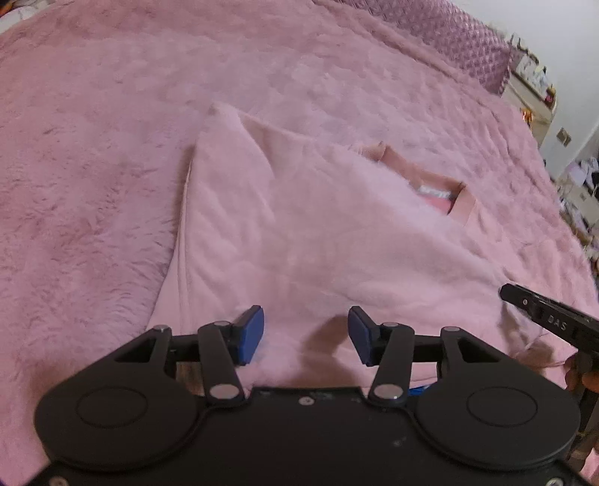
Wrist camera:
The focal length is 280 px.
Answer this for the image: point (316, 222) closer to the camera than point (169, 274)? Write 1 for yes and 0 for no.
0
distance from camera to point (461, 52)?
About 0.936 m
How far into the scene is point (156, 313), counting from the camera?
About 0.136 m
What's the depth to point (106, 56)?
About 0.319 m
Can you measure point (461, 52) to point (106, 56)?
About 1.386 m
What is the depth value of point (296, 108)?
About 0.369 m
